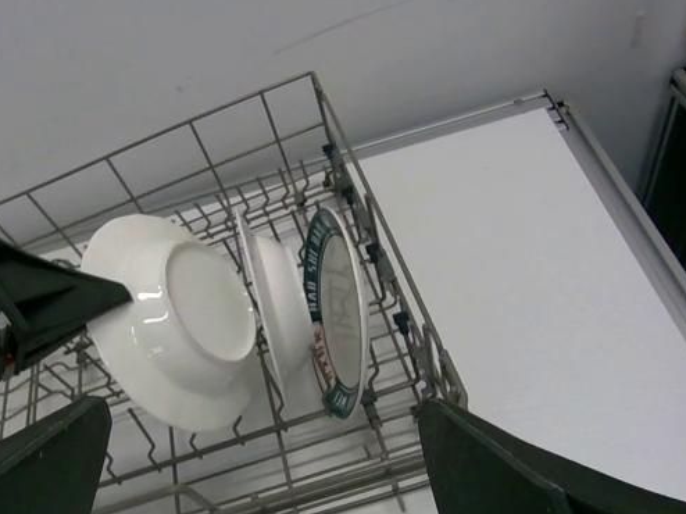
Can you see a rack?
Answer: yes
